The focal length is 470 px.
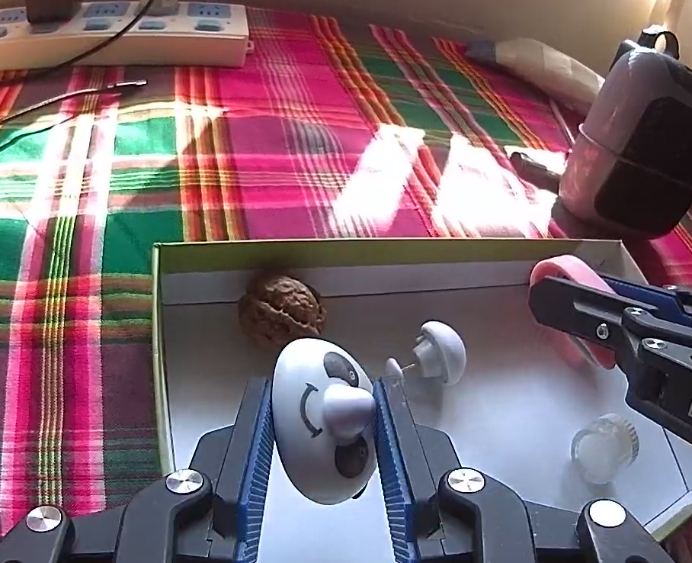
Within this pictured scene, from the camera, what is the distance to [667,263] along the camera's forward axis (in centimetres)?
31.3

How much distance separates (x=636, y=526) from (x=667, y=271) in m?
0.32

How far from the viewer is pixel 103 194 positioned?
0.20 meters

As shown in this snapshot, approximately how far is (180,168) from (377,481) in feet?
0.57

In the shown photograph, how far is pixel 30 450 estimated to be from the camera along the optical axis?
0.12m

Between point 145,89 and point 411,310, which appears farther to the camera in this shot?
point 145,89

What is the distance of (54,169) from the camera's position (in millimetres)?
202

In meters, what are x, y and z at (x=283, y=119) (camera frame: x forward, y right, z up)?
(0.269, -0.037, 0.097)

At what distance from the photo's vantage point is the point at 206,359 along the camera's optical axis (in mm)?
165

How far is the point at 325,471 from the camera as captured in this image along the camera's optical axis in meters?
0.11

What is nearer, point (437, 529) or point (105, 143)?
point (437, 529)

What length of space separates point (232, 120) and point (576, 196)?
0.742 ft

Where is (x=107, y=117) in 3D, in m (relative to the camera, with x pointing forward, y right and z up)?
(0.237, -0.139, 0.096)

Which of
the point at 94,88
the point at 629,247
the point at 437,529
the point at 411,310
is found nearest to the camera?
the point at 437,529

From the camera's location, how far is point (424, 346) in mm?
175

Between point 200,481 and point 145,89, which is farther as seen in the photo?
point 145,89

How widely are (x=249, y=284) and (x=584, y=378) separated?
0.17 meters

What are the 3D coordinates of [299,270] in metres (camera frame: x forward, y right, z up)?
(0.178, -0.018, 0.004)

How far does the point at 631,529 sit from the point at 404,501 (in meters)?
0.04

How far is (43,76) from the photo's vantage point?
0.25m

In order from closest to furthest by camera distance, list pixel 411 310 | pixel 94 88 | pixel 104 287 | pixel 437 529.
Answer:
1. pixel 437 529
2. pixel 104 287
3. pixel 411 310
4. pixel 94 88

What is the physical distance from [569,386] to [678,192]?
179mm

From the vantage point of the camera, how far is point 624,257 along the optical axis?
23.1cm
